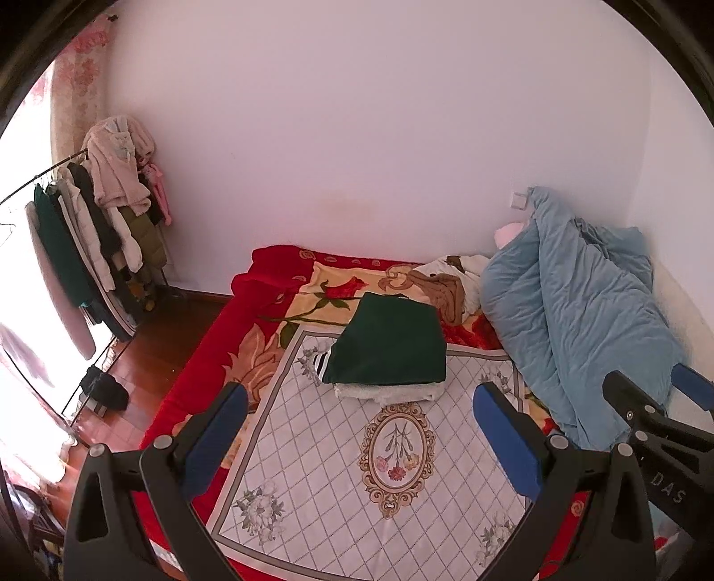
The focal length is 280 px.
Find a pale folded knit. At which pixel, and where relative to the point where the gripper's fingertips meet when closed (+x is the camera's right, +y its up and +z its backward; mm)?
(393, 393), offset (83, -199, -535)

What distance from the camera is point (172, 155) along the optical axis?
1068 millimetres

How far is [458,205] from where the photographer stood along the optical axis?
3.593 ft

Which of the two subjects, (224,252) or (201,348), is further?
(224,252)

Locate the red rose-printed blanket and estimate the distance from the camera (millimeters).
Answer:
(188, 385), 720 millimeters

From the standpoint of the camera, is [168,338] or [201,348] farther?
[168,338]

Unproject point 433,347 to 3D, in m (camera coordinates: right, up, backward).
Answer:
(0.183, -0.114, -0.659)

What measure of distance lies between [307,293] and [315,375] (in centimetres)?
41.6

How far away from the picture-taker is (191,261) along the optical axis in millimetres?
1517

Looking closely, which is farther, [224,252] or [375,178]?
[224,252]

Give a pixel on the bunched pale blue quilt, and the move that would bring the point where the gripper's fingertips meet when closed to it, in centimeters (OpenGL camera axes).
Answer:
(576, 313), offset (72.2, -0.2, -57.1)

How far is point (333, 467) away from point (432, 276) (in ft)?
2.883

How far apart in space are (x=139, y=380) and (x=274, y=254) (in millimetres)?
1128

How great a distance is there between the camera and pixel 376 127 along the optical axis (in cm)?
93.6

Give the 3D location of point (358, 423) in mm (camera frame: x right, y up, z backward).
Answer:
(-7, -316, -660)

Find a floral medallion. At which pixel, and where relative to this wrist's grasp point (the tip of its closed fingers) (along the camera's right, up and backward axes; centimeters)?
(397,458), offset (8.8, -34.0, -44.5)

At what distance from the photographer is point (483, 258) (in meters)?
1.159

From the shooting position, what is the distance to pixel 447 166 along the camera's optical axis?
39.20 inches

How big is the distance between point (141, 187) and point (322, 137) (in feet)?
3.243

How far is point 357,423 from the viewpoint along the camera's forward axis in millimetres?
660

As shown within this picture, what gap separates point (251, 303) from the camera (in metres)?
1.031
